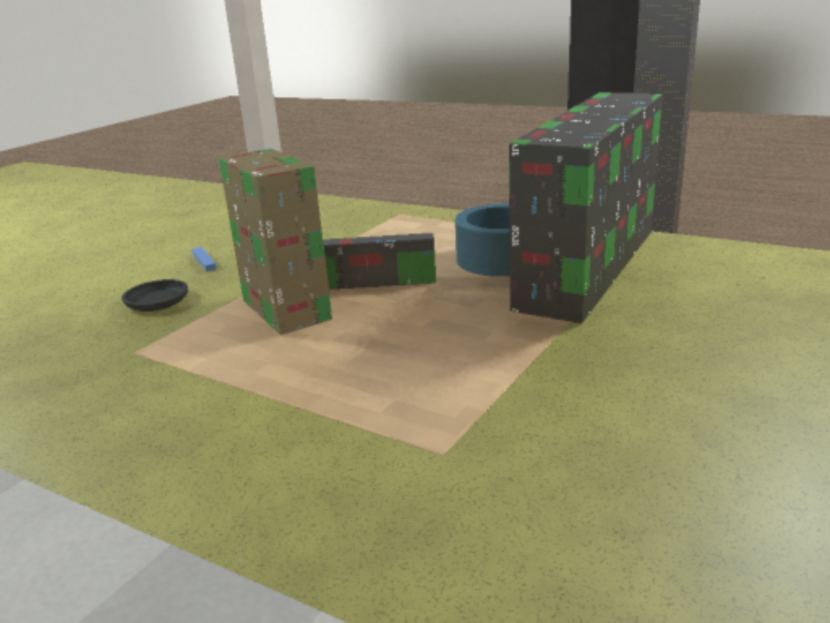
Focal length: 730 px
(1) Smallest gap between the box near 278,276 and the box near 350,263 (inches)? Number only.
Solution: 0.9
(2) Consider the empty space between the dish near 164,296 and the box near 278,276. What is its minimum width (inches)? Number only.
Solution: 2.4
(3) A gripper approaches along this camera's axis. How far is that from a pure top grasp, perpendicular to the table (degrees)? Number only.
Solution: 65
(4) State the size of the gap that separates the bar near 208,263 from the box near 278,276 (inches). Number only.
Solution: 4.2
